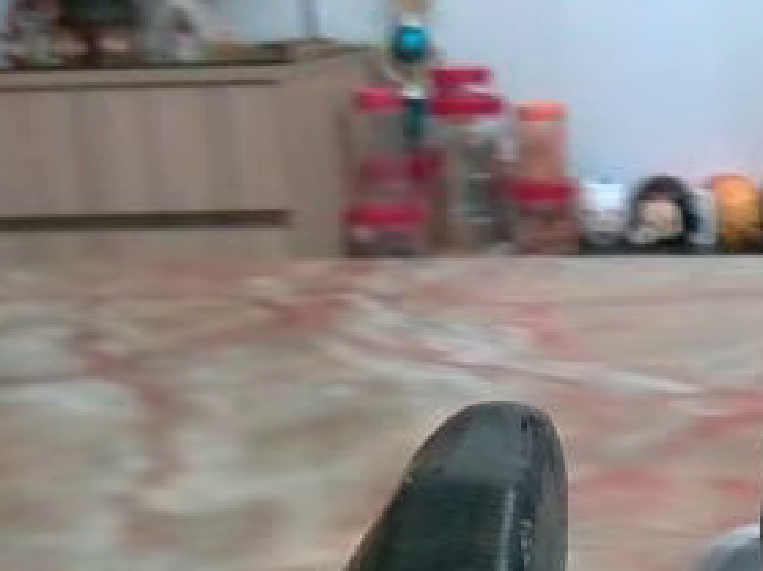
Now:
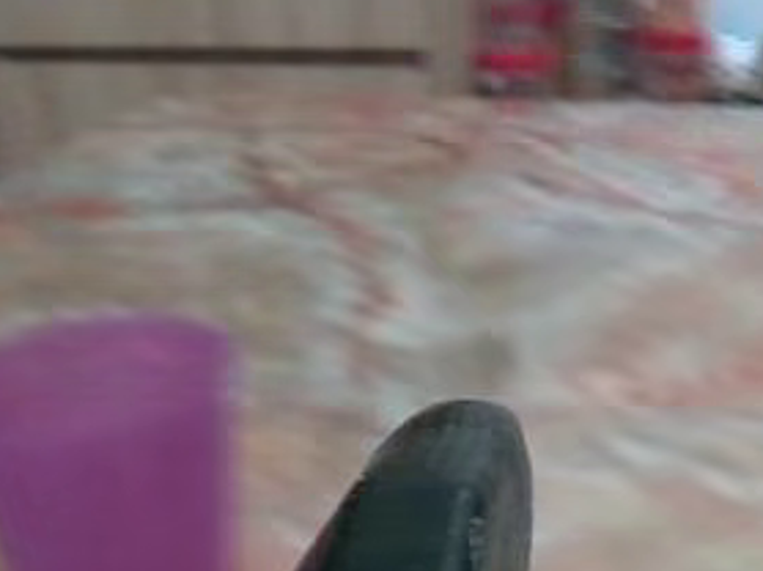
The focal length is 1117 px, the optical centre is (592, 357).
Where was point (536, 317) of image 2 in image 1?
[314, 477]
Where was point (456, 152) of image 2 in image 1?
[287, 314]
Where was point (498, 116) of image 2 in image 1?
[339, 276]
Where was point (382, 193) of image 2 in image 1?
[203, 359]
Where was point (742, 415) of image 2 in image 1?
hidden
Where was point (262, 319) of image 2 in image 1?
[48, 493]
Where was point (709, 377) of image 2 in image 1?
hidden
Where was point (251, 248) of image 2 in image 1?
[57, 421]
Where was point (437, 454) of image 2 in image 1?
on the gripper
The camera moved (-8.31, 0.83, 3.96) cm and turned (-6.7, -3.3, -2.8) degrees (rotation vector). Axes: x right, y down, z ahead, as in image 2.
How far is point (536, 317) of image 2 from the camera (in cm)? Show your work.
Same point in image 1: (314, 477)
Lens distortion: small
With the camera's turn undone = (314, 477) rotated by (6.7, 3.3, 2.8) degrees = (380, 333)
Parallax in x = 380 - 536 = -156 px
Pixels from centre = 380 - 592 = -212 px
Depth = (focal length * move right - pixels from centre * move ahead) / parallax = (1117 * (-8.31) - (-212) * 3.96) / (-156) = (-9282.27 - (-839.52)) / (-156) = -8442.75 / (-156) = 54.1 cm
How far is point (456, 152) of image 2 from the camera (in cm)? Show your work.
Same point in image 1: (287, 314)
Lens distortion: small
With the camera's turn undone = (287, 314) rotated by (6.7, 3.3, 2.8) degrees = (358, 170)
Parallax in x = 358 - 456 = -98 px
Pixels from centre = 358 - 592 = -234 px
Depth = (focal length * move right - pixels from centre * move ahead) / parallax = (1117 * (-8.31) - (-234) * 3.96) / (-98) = (-9282.27 - (-926.64)) / (-98) = -8355.63 / (-98) = 85.3 cm
